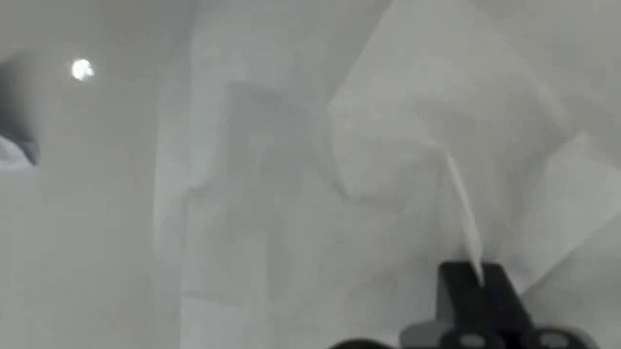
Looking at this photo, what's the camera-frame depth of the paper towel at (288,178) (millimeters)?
183 mm

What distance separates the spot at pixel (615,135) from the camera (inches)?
6.5 in

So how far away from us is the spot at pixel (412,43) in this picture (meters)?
0.178 m

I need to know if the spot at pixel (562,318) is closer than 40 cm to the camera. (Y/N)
Y

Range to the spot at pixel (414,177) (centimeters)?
17.1 cm

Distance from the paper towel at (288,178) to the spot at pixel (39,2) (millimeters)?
107 mm

